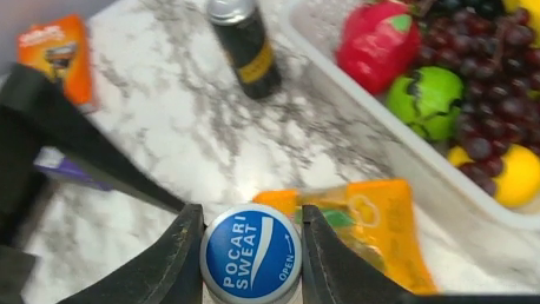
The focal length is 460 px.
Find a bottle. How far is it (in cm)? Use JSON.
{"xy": [251, 252], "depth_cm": 12.1}
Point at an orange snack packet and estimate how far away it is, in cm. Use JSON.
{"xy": [52, 47], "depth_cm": 67.8}
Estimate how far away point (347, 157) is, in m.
0.533
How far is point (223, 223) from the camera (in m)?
0.125
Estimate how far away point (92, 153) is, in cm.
23.1
